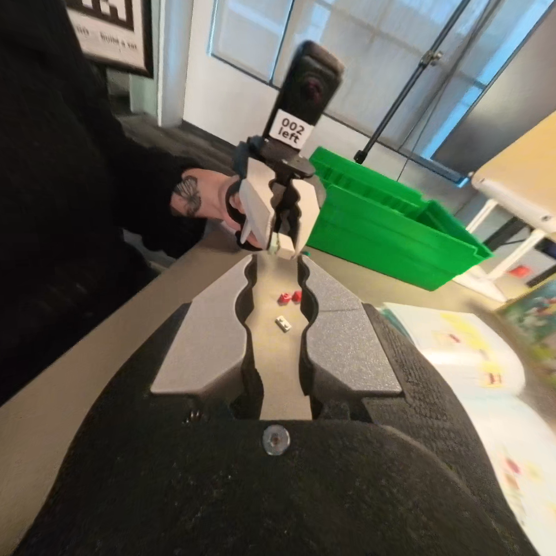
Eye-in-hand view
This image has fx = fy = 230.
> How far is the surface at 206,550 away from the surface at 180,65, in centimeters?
The real-world distance between the surface at 206,550 and the surface at 180,65 is approximately 347.3 cm.
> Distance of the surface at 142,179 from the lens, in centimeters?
The surface at 142,179 has a depth from the camera of 31.3 cm.
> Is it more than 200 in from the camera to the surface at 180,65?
no
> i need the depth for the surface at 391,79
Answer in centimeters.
In this image, the depth of the surface at 391,79 is roughly 219.0 cm.
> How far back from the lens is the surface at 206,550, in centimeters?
The camera sees the surface at 206,550 at a depth of 3.7 cm.
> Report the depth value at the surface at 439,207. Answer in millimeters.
The surface at 439,207 lies at roughly 479 mm from the camera.
